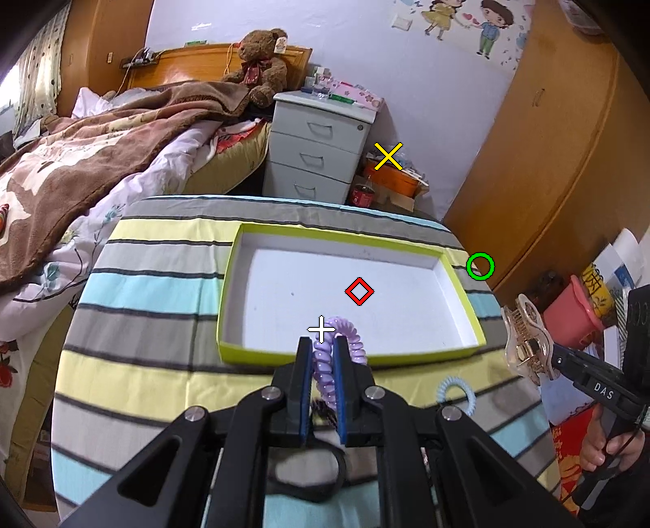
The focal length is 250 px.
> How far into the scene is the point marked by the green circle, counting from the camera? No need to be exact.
85 centimeters
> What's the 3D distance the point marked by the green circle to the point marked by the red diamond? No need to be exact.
83 centimeters
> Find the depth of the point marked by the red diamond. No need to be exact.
28 centimeters
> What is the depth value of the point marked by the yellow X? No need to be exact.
117 centimeters
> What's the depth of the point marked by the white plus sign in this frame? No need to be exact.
14 centimeters
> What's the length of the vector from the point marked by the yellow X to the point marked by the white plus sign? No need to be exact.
128 centimeters
